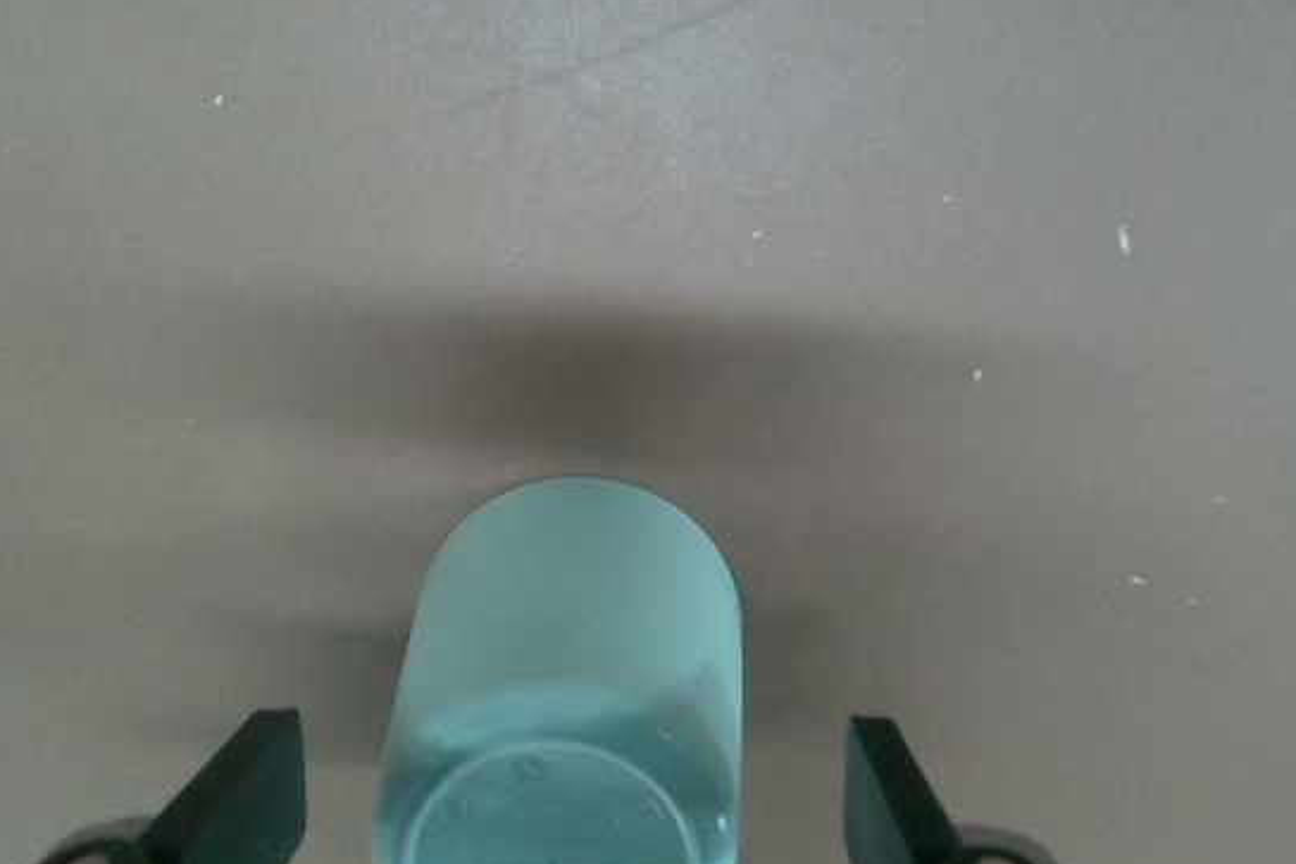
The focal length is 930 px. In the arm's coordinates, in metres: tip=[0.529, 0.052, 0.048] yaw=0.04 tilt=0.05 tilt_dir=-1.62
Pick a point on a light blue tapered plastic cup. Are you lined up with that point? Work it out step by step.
Light blue tapered plastic cup: pixel (556, 817)
Where the gripper would land: (583, 738)
Offset right in the picture ~ -0.002 m
Offset up in the picture ~ 0.005 m, ignoring height (the point only appears below the landing spot because of the viewpoint)
Picture right, in the arm's axes = (cos(yaw), sin(yaw)) = (cos(0.04), sin(0.04)) = (0.999, 0.040)
Picture up, in the arm's axes = (-sin(yaw), cos(yaw)) = (-0.040, 0.999)
Move = offset right * picture right + offset up * picture up = -0.002 * (0.999, 0.040) + 0.005 * (-0.040, 0.999) = (-0.002, 0.005) m
Goal = tip + move = (0.529, 0.052) + (-0.002, 0.005) = (0.527, 0.057) m
Length of the move = sqrt((-0.002)**2 + 0.005**2) = 0.005 m
Lined up (within 0.02 m)? 0.005 < 0.02, so yes
